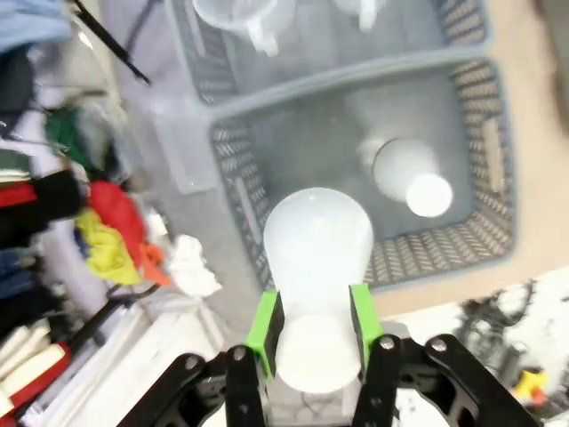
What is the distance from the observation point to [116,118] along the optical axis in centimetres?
132.5

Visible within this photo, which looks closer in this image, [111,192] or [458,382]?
[458,382]

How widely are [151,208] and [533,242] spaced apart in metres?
1.429

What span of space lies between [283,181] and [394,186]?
0.154 metres

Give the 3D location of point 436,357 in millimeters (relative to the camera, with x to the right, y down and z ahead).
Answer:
(48, 44, 89)

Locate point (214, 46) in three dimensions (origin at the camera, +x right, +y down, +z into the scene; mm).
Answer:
(-88, -210, 351)

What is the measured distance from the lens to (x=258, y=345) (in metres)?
0.109

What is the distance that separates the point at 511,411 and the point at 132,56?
1.654 metres

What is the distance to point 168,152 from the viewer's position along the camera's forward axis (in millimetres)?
1380

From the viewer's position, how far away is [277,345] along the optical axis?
0.413 ft

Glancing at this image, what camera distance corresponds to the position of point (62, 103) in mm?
1277

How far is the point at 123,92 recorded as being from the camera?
134.2 centimetres

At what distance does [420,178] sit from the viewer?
0.913 ft

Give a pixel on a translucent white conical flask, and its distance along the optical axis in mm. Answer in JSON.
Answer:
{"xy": [319, 235], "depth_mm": 191}

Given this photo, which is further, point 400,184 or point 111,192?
point 111,192

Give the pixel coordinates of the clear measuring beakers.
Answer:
(233, 13)

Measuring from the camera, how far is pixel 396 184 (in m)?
0.343

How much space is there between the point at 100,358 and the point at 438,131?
1659mm

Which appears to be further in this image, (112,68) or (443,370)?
(112,68)
